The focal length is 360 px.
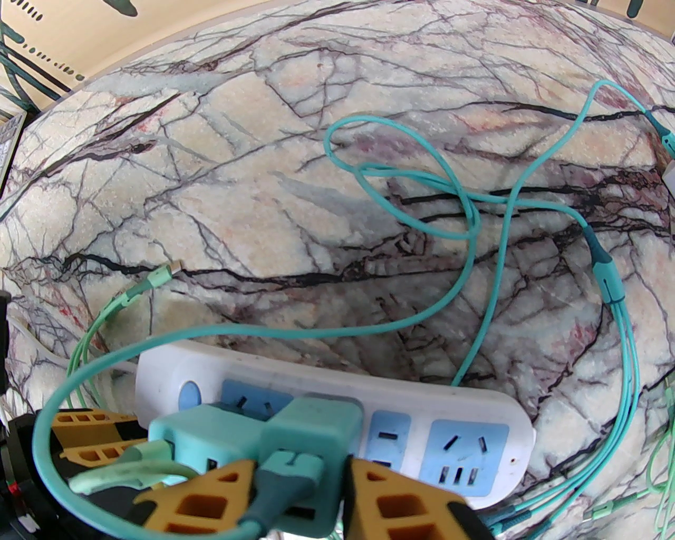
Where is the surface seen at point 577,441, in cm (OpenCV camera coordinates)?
(14.4, 8.8, 12.3)

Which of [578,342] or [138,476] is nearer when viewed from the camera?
[138,476]

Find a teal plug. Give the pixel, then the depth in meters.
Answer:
[316, 422], 0.095 meters

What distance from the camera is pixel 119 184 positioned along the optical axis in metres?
0.232

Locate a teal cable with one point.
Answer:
(604,269)

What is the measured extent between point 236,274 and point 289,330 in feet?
0.142

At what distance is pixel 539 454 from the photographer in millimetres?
129

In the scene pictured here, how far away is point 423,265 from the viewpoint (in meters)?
0.165

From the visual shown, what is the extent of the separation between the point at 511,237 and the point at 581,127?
100 mm

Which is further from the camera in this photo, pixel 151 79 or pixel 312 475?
pixel 151 79

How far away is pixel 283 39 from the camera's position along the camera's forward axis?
0.218 metres

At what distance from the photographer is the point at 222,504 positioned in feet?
0.206

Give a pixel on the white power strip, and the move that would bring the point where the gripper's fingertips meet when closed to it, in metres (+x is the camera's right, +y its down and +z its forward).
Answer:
(448, 403), offset (0.053, 0.001, 0.030)

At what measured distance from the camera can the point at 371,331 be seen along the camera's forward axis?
0.166 m

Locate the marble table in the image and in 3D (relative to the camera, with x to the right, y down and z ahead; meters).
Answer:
(263, 158), at (-0.023, -0.067, 0.200)

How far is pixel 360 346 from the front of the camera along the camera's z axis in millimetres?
166

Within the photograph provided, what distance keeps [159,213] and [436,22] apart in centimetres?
23.7

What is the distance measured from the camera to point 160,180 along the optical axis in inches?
8.67

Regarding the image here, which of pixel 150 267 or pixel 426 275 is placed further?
pixel 150 267

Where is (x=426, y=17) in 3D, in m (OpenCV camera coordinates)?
(0.089, -0.186, 0.192)

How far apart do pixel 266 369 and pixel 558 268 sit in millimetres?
152
